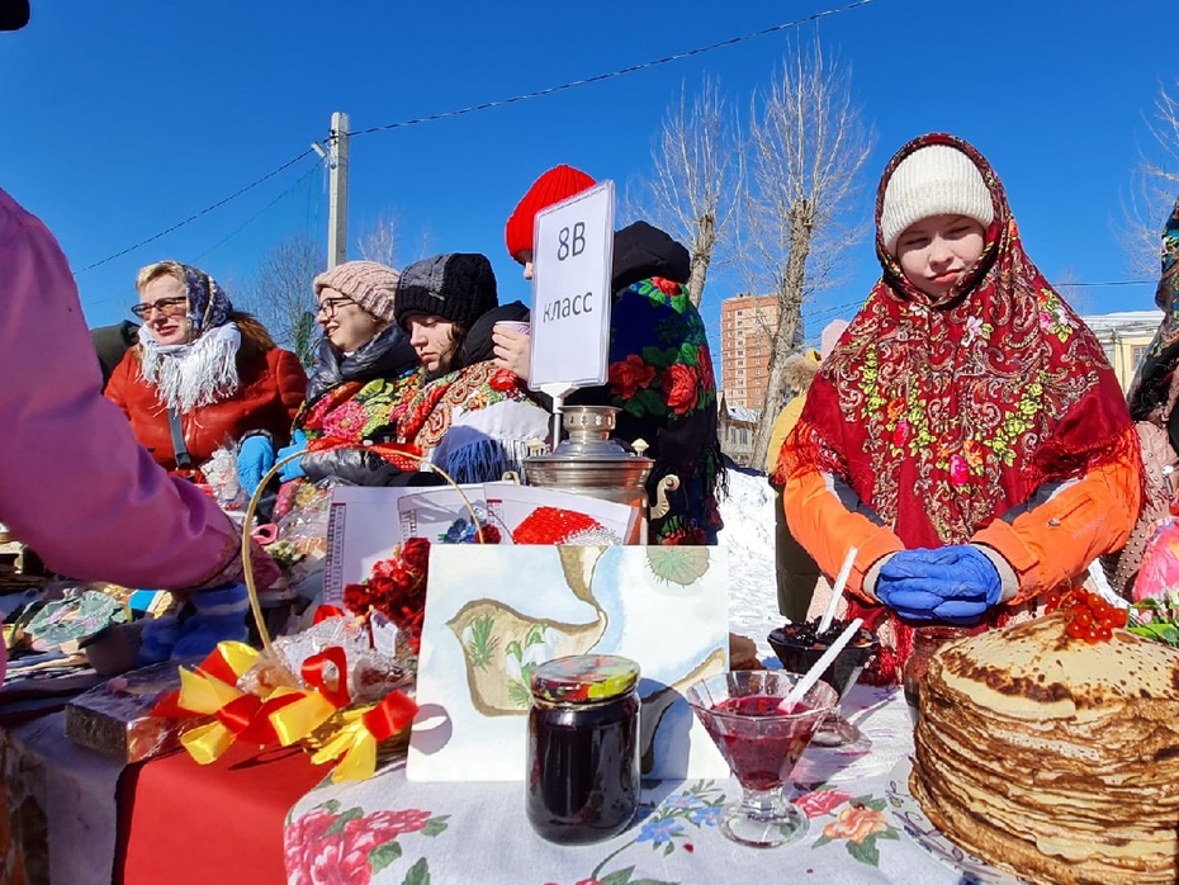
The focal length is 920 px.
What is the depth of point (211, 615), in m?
0.964
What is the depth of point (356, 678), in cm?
75.8
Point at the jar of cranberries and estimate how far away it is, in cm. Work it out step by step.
Position in the image: (583, 748)
Edges: (576, 843), (588, 656)
Apparent size = √((588 - 576)² + (843 - 656)²) = 187 px
Actual size ≈ 12.3 cm
Distance from the camera = focal length × actual size / apparent size = 920 × 12.3 / 187 = 60.5 cm
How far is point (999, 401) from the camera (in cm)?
102.0
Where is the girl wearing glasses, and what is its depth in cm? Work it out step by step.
Position in the image: (202, 372)
Edges: (143, 268), (257, 479)
Apparent size = √((257 - 143)² + (479 - 268)²) = 240 px
Actual size ≈ 55.9 cm
Distance from the camera = focal length × actual size / apparent size = 920 × 55.9 / 240 = 214.3 cm
